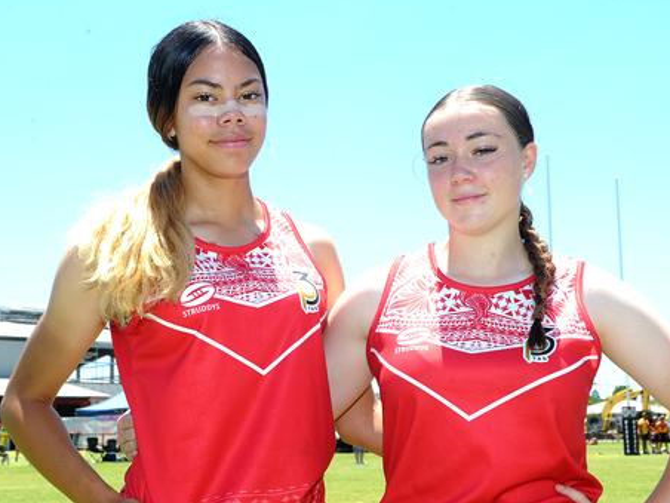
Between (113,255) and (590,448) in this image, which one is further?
(590,448)

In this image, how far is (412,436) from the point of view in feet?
9.09

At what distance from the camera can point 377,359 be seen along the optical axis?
9.64ft

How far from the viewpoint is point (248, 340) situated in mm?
2818

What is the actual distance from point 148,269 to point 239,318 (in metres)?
0.29

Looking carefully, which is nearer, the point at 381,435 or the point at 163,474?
the point at 163,474

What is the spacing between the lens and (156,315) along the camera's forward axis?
2.82 meters

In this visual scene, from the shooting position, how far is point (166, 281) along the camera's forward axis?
2781 mm

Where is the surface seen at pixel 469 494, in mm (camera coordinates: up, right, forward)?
(-646, 357, 2661)

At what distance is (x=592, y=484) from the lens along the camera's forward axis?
2795mm

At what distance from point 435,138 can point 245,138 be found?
0.59 m

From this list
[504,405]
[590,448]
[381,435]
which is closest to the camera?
[504,405]

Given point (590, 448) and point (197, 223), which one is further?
point (590, 448)

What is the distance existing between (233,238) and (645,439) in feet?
123

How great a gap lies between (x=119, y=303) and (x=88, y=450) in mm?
38865

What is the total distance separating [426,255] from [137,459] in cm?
106

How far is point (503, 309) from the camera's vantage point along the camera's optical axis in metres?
2.88

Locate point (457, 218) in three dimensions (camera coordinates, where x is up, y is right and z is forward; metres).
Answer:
(0.10, 0.36, 2.98)

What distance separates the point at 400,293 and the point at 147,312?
75 centimetres

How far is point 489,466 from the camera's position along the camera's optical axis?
266 cm

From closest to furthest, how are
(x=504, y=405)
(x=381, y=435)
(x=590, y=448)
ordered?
(x=504, y=405) → (x=381, y=435) → (x=590, y=448)

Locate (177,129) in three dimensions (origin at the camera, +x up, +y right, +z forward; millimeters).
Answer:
(379, -492, 3144)

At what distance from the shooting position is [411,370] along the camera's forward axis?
9.15ft
